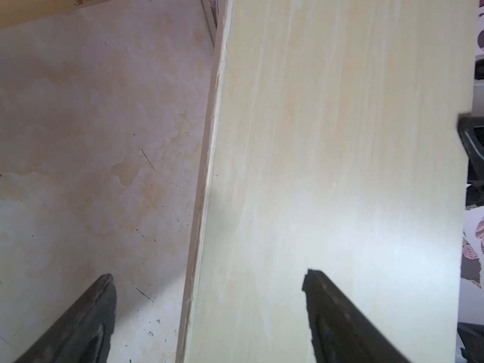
| hand-frame displacement to the board at column 331, row 176 (inches) | right by 3.0, up by 0.0, forward by 2.7 |
